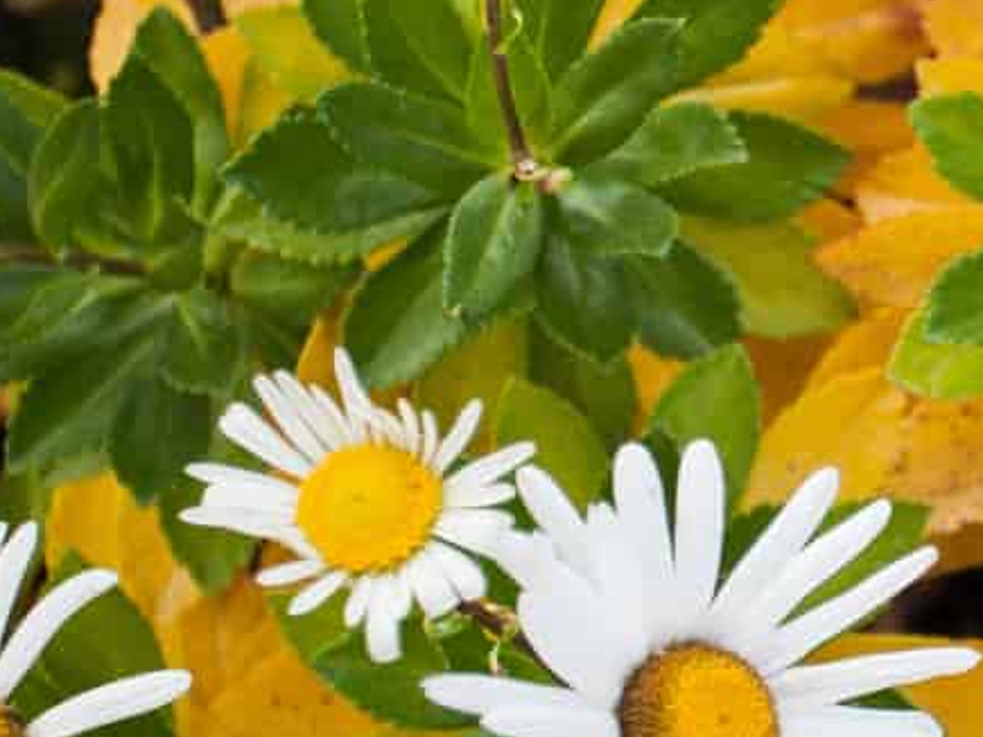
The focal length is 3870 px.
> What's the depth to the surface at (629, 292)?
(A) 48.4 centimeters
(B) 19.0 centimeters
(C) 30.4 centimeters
A
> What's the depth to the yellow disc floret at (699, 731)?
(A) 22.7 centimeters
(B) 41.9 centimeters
B
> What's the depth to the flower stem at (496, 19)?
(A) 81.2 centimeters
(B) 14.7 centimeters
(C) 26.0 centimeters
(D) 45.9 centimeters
D
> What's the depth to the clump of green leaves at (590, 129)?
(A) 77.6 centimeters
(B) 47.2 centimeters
B
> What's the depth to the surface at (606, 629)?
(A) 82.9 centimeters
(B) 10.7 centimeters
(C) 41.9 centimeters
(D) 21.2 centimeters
C
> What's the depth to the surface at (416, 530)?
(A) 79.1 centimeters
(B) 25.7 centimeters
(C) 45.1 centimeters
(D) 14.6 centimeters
C
